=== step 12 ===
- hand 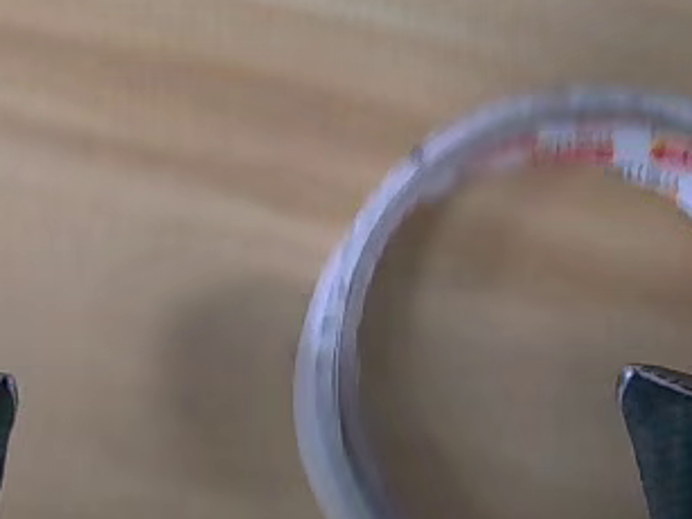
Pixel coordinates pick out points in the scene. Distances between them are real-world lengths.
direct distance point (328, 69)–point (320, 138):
1.3 centimeters.
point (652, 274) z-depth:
16.5 centimeters.
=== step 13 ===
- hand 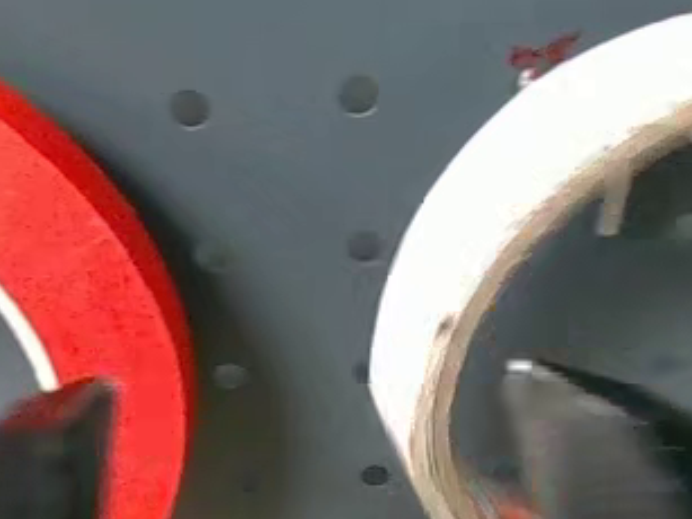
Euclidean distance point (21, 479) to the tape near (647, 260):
11.3 centimeters.
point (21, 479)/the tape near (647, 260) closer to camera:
Point (21, 479).
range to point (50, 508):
6.9 centimeters.
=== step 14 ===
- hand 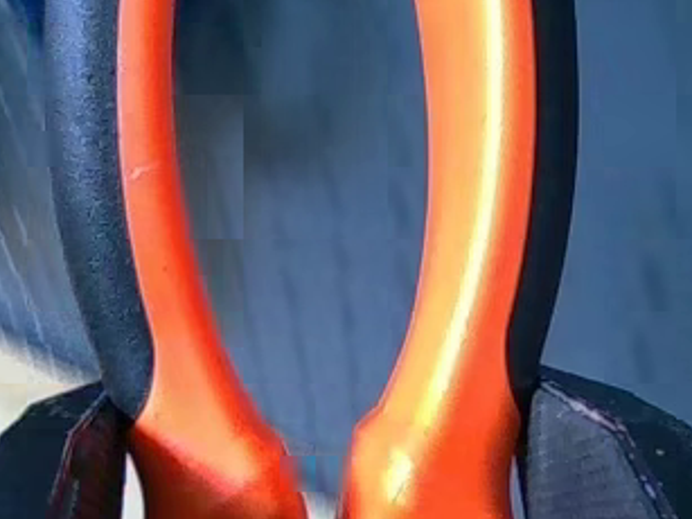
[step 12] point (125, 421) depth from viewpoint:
13.6 centimeters.
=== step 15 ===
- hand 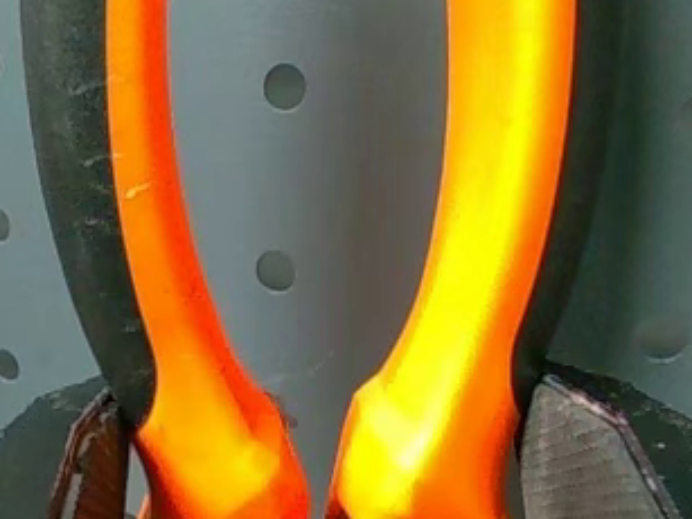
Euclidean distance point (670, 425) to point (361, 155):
5.3 centimeters.
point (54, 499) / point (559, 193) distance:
5.4 centimeters.
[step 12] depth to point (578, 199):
16.4 centimeters.
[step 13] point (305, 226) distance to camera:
14.5 centimeters.
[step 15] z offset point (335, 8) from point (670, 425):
3.3 centimeters.
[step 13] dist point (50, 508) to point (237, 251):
8.0 centimeters.
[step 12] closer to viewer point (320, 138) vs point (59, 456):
Point (59, 456).
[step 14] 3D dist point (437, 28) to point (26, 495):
6.4 centimeters.
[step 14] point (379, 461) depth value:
9.1 centimeters.
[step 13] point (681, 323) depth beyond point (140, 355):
3.0 centimeters.
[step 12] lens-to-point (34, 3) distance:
15.0 centimeters.
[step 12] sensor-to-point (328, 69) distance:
15.9 centimeters.
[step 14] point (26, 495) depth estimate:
6.9 centimeters.
